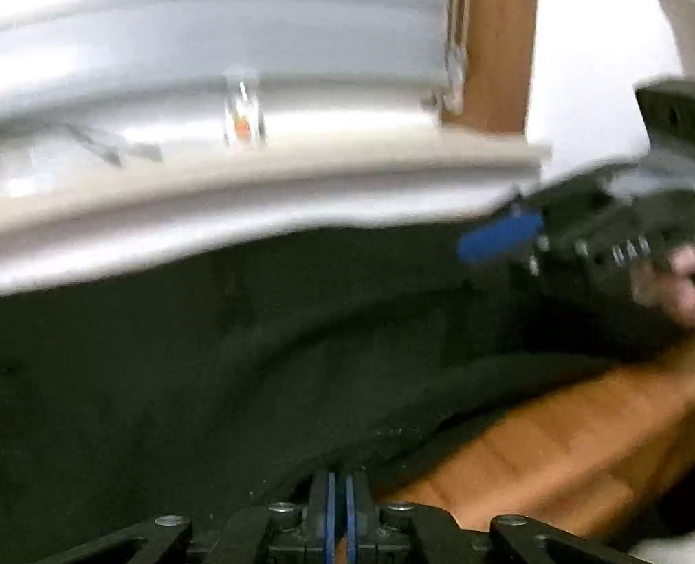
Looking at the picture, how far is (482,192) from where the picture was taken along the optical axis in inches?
29.46

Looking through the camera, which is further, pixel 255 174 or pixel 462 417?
pixel 255 174

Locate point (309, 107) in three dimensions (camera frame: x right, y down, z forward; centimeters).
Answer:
(-5.0, -23.4, 66.4)

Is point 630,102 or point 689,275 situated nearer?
point 689,275

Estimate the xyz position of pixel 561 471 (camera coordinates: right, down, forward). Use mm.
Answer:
(135, 114, 288)

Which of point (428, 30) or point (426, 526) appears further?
point (428, 30)

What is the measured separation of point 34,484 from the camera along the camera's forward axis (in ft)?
0.756

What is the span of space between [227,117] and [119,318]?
28.6 centimetres

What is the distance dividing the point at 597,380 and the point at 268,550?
14.18 inches

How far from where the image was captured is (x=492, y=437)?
316 millimetres

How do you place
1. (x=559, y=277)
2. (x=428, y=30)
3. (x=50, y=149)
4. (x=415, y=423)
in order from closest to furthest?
(x=559, y=277) < (x=415, y=423) < (x=50, y=149) < (x=428, y=30)

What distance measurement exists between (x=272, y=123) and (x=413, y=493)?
51.6 centimetres

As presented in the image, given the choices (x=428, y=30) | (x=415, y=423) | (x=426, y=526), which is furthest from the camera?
(x=428, y=30)

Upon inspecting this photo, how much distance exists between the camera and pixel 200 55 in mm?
542

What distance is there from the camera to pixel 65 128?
1.654 ft

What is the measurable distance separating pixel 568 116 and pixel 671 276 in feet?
1.854

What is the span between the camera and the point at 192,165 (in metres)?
0.493

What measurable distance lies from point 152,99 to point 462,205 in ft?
1.459

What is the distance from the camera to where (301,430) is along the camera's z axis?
31.2cm

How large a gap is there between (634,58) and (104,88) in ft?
2.869

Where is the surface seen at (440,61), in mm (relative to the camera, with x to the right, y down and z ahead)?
(134, -325, 700)

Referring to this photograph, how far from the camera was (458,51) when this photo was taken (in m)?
0.678

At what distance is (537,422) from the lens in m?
0.329
